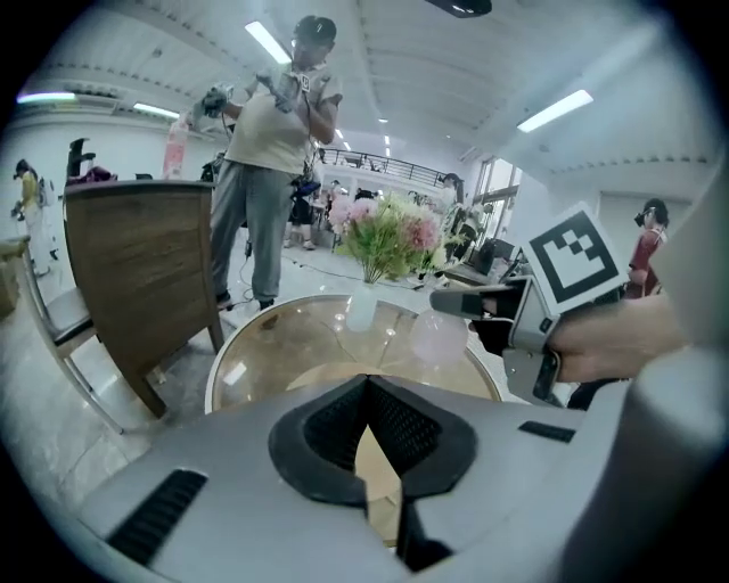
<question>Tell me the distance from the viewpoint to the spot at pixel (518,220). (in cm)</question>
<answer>Estimated at 303.4 cm.</answer>
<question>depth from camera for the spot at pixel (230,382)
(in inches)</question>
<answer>Close to 9.3 in.</answer>
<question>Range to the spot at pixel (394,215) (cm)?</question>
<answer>27.0 cm or so.</answer>
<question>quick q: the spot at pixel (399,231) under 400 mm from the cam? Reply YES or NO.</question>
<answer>YES.</answer>
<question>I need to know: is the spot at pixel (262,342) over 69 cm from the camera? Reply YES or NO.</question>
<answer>NO.</answer>
